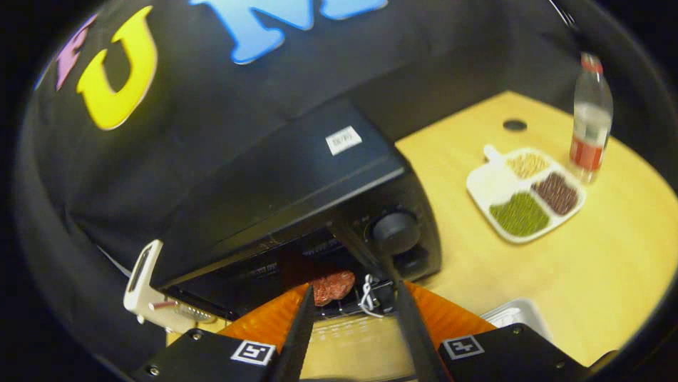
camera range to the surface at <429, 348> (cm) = 6.2
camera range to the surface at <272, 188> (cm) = 20.2
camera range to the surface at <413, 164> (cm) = 41.5
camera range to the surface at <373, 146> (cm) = 17.7
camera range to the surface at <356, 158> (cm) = 17.4
